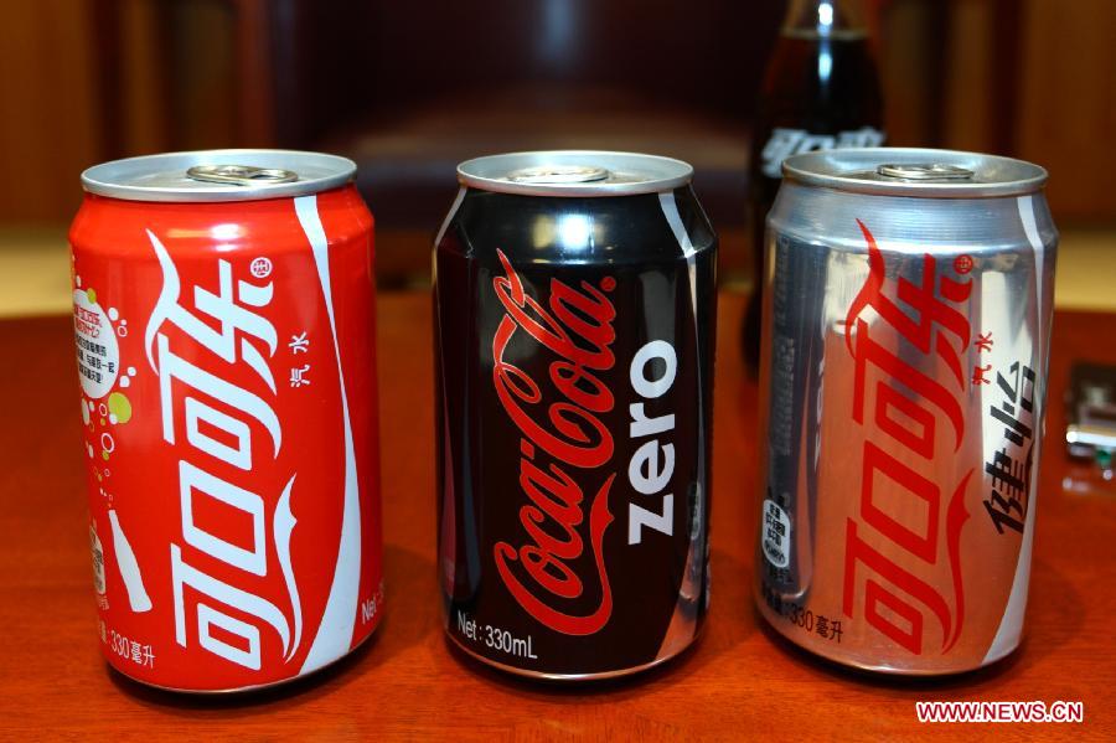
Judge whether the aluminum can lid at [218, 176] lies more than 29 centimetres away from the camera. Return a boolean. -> True
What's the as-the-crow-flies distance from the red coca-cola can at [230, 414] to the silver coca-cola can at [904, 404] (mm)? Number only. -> 146
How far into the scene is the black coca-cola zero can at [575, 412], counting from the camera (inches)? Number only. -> 16.4
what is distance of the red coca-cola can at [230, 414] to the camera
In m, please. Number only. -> 0.411
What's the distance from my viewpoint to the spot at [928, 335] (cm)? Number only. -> 41.5
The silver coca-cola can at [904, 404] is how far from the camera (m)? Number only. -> 0.421
